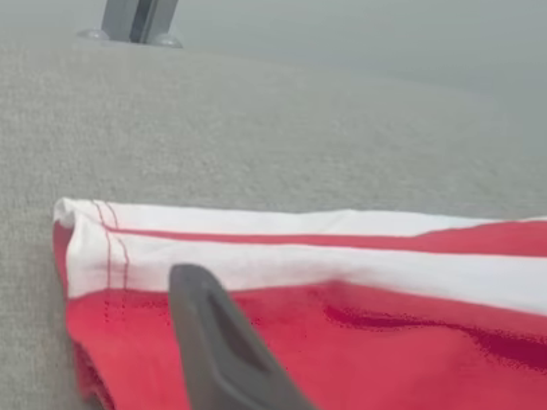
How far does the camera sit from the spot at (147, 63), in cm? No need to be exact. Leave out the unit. 36
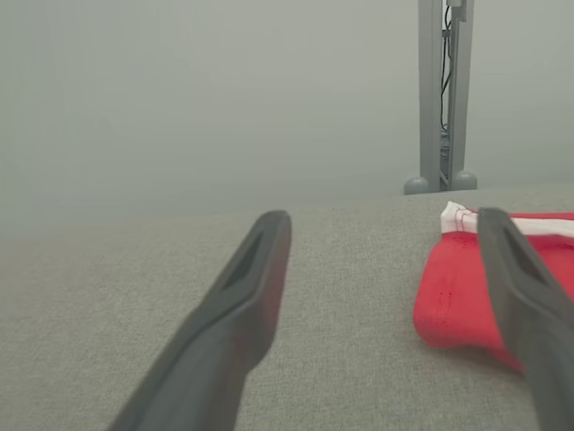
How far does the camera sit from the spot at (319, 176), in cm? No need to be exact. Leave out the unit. 72
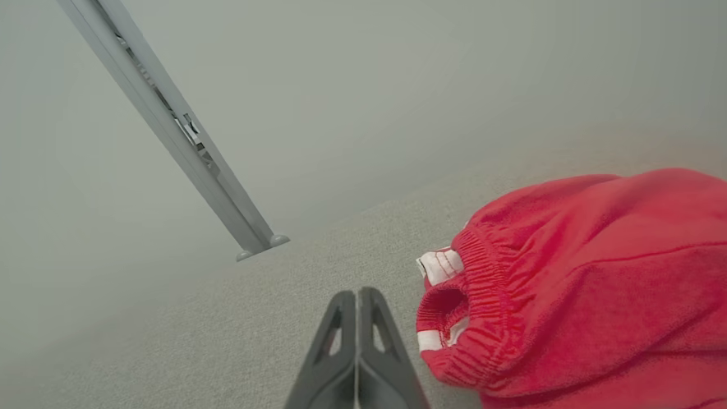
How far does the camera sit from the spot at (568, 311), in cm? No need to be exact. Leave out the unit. 15
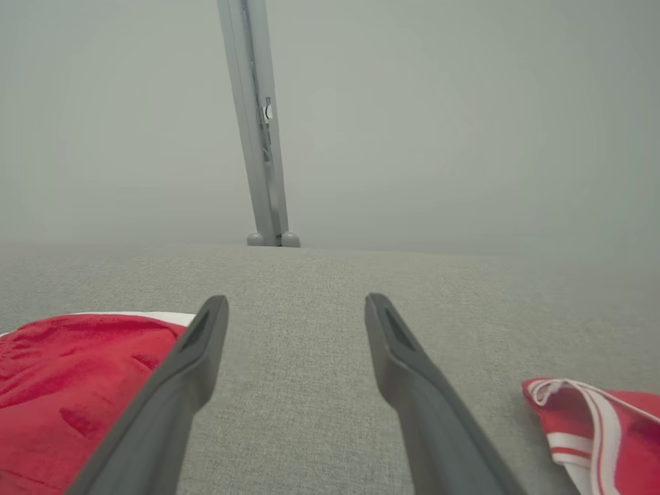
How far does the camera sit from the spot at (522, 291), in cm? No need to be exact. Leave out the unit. 34
